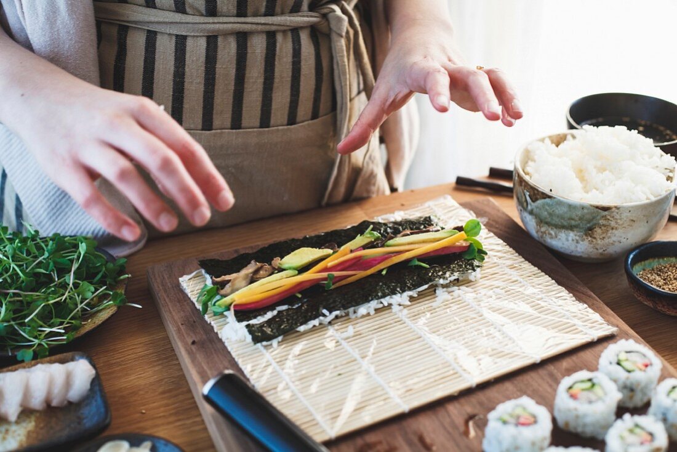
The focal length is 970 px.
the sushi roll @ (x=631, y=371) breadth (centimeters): 3
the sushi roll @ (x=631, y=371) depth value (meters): 0.55
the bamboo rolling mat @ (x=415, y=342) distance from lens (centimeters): 59
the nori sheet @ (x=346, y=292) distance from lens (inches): 24
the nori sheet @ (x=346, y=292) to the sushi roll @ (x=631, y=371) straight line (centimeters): 18
